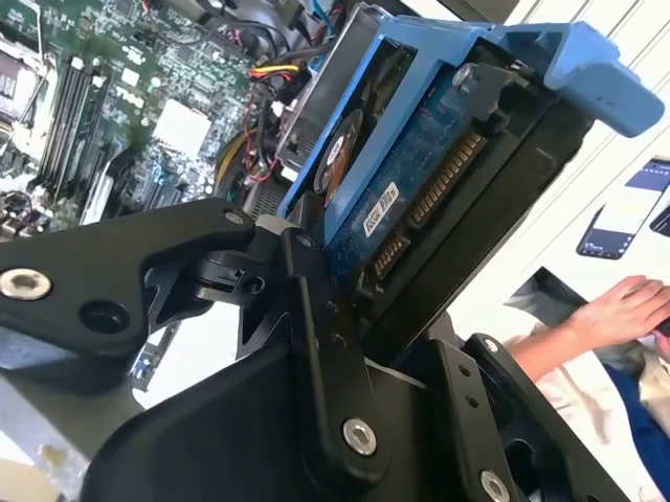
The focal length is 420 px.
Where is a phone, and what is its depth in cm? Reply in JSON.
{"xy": [612, 229], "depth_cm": 59.6}
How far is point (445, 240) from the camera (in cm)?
9.6
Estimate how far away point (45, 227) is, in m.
0.462
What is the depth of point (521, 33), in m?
0.092
